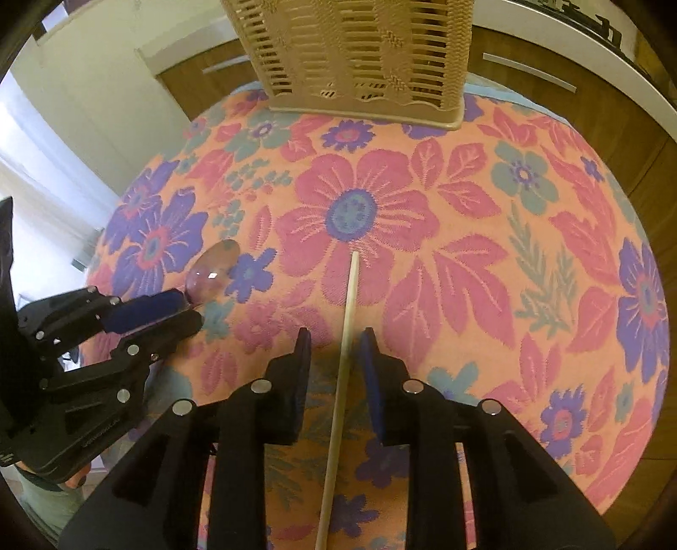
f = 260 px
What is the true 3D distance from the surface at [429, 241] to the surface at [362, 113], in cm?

Approx. 12.9cm

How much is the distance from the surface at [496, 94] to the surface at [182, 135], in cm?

Approx. 36.0cm

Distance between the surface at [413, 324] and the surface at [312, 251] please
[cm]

Approx. 7.0cm

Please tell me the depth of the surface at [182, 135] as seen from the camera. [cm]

Approx. 24.4cm

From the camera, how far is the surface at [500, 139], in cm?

Approx. 15.9cm

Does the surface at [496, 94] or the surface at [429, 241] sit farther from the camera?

The surface at [496, 94]

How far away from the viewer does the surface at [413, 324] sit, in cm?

Approx. 12.6cm

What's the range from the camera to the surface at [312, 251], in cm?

Approx. 15.1cm

